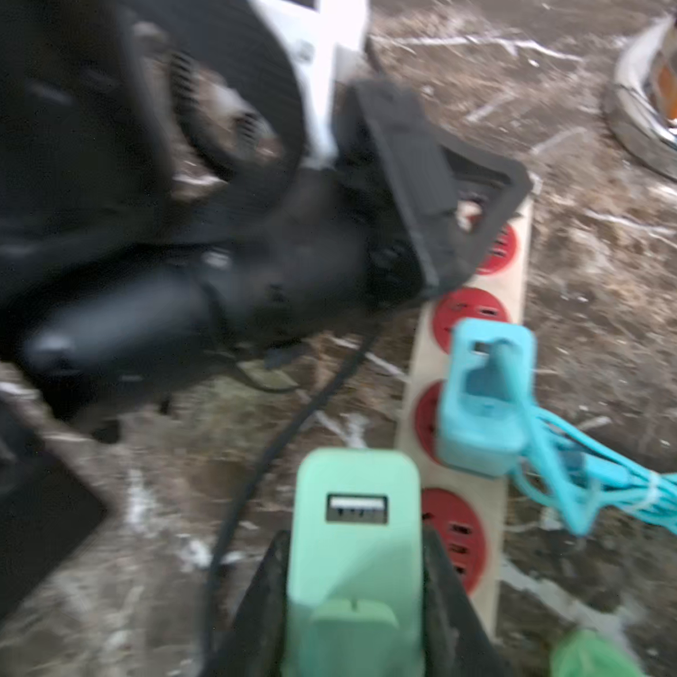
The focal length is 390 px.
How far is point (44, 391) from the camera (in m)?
0.099
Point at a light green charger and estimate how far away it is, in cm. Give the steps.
Position in the image: (353, 572)
Opposite edges: (289, 562), (422, 562)
Apparent span = 422 − 289 = 133 px
Actual span ≈ 2.5 cm
Distance from the camera = focal length × actual span / apparent span = 390 × 2.5 / 133 = 7.3 cm
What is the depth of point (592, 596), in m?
0.158
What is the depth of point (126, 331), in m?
0.102
